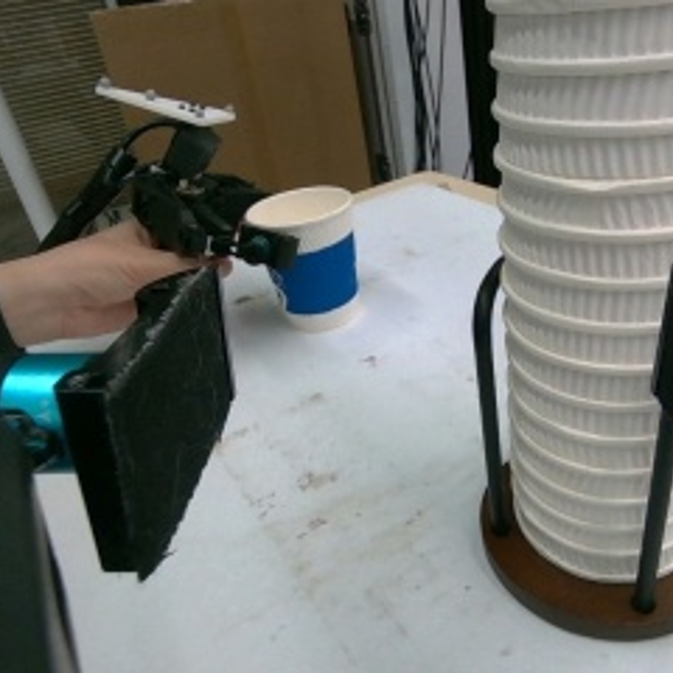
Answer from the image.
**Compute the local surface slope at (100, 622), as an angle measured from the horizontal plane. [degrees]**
0°

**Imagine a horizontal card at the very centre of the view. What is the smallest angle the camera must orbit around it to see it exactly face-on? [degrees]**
61°

